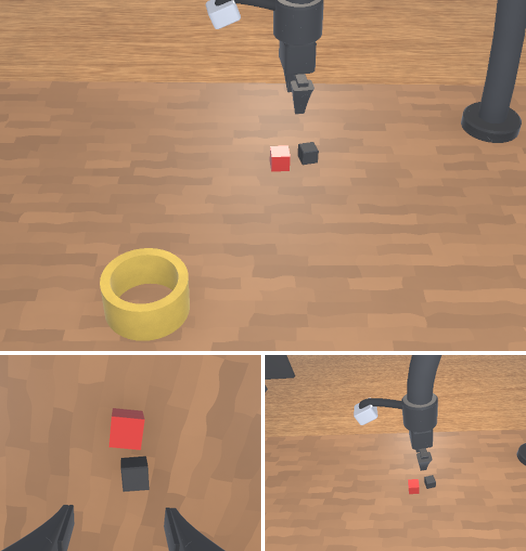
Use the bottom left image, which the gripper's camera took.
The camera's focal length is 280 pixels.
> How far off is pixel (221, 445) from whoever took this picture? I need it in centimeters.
25.9 centimeters
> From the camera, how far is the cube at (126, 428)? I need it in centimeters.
22.2 centimeters
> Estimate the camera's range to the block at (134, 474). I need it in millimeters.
242 millimeters
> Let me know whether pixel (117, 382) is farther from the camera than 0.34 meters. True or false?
False
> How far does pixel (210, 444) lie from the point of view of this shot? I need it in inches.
10.2 inches
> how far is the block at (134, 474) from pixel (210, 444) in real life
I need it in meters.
0.077 meters
